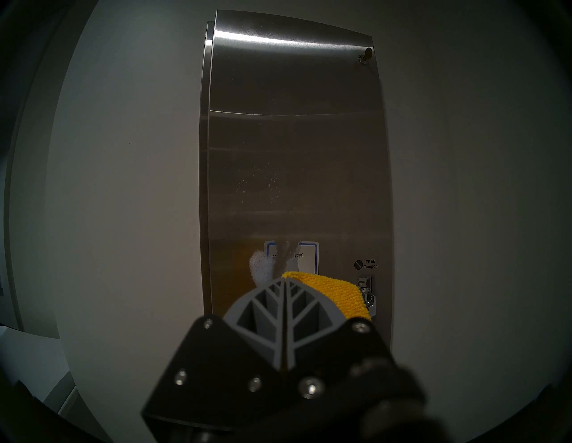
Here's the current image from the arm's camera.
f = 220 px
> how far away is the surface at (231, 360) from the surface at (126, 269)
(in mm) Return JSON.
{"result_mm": 348}
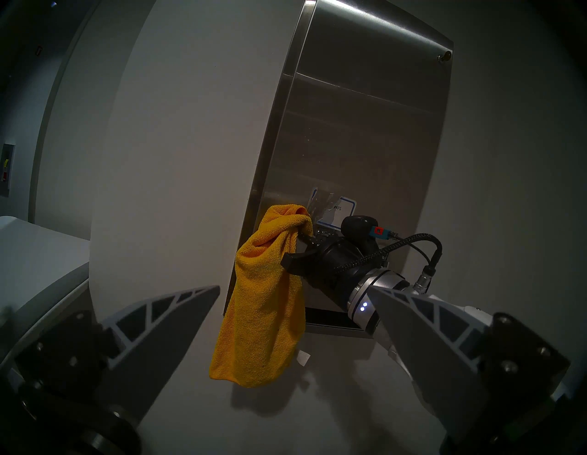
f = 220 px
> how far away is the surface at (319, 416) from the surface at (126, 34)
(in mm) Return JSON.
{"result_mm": 1237}
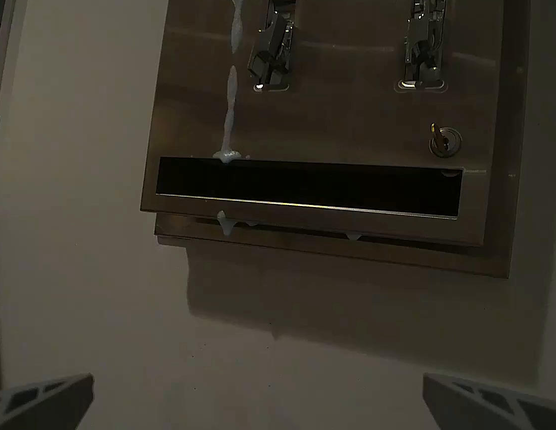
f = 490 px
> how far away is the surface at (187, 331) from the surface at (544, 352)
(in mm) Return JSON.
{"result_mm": 318}
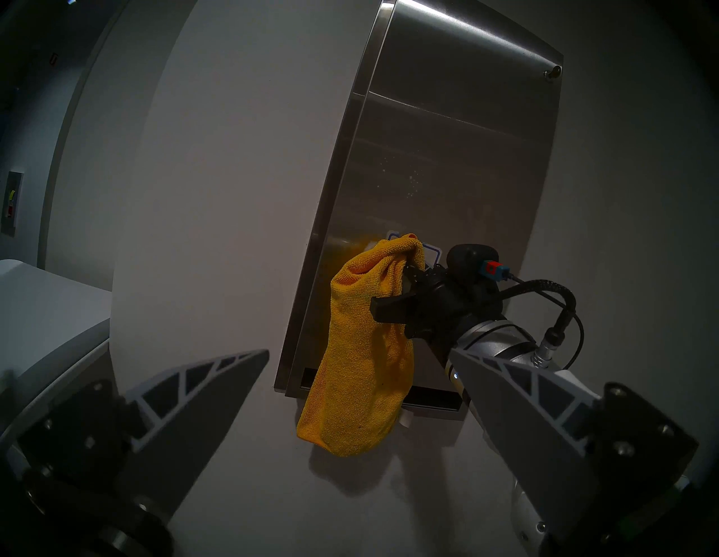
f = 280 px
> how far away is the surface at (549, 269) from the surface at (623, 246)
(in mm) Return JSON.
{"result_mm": 232}
